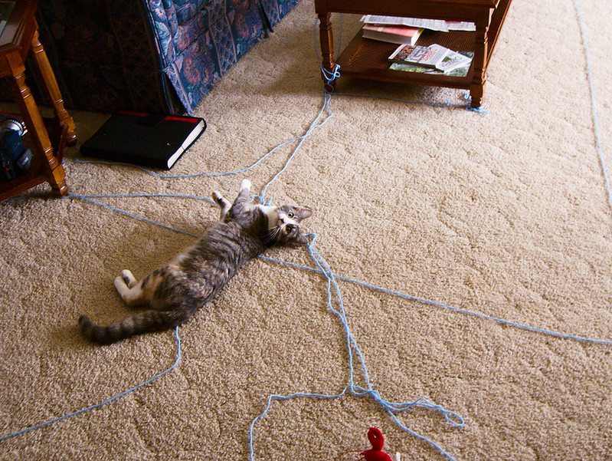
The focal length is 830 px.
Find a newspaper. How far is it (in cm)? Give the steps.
Location: (420, 23)
Edges: (361, 18), (475, 27)
Size in the image = √((475 − 361)² + (27 − 18)²) = 114 px
Real size ≈ 35.6 cm
Depth = focal length × real size ÷ size in the image = 830 × 35.6 ÷ 114 = 259.2 cm
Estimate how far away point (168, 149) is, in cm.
227.8
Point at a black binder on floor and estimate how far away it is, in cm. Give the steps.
Location: (145, 138)
Edges: (82, 144), (204, 129)
Size in the image = √((204 − 82)² + (144 − 129)²) = 123 px
Real size ≈ 34.7 cm
Depth = focal length × real size ÷ size in the image = 830 × 34.7 ÷ 123 = 234.2 cm
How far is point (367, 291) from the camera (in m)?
1.94
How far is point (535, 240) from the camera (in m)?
2.01
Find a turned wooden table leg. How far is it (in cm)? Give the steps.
Location: (37, 129)
Edges: (10, 58), (62, 195)
Size in the image = √((62 − 10)² + (195 − 58)²) = 147 px
Real size ≈ 36.9 cm
Depth = focal length × real size ÷ size in the image = 830 × 36.9 ÷ 147 = 208.3 cm
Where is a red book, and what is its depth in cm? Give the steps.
Location: (392, 33)
Edges: (363, 31), (420, 35)
Size in the image = √((420 − 363)² + (35 − 31)²) = 57 px
Real size ≈ 17.7 cm
Depth = focal length × real size ÷ size in the image = 830 × 17.7 ÷ 57 = 257.7 cm
